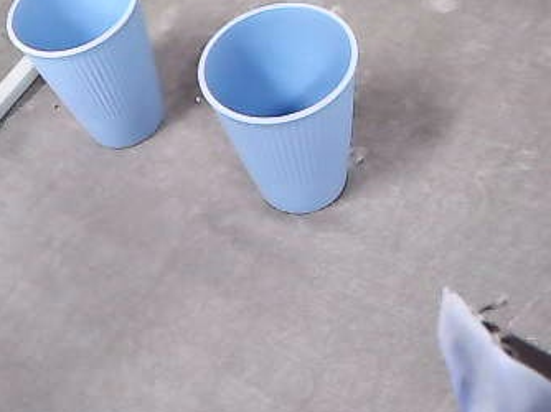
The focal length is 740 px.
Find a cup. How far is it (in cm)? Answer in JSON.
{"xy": [277, 70], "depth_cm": 43.4}
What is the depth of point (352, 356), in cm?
39.8
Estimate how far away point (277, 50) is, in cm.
42.3
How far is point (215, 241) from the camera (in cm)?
45.9
